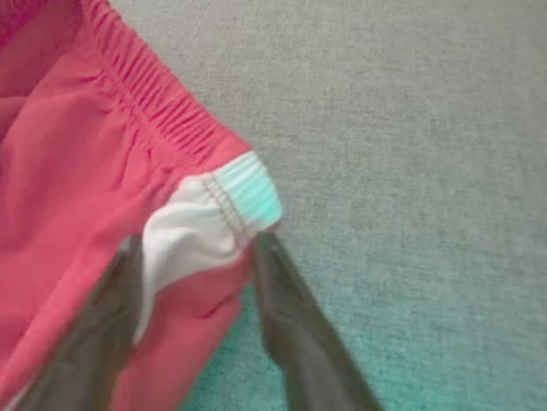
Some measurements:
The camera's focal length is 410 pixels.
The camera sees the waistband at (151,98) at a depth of 0.133 meters.
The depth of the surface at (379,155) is 0.144 meters.
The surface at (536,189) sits 0.137 meters from the camera.
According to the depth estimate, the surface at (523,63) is 0.168 meters from the camera.
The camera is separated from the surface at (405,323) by 0.115 meters.
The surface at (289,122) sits 0.152 meters from the camera.
